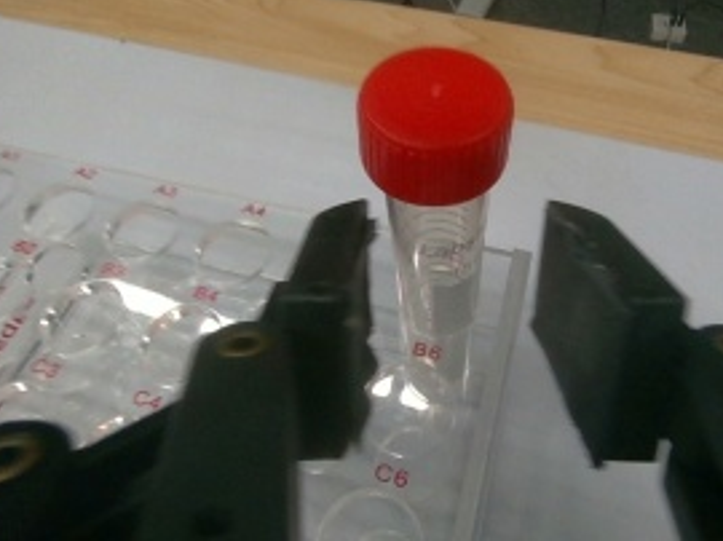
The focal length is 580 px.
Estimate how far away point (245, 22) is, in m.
0.343
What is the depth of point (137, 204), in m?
0.141
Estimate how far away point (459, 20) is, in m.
0.334
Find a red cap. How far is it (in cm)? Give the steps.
Location: (435, 97)
Edges: (436, 49), (436, 204)
Size in pixels = 204 - 49 = 155 px
Physical size ~ 2.2 cm
Depth = focal length * physical size / size in pixels = 580 * 2.2 / 155 = 8.2 cm
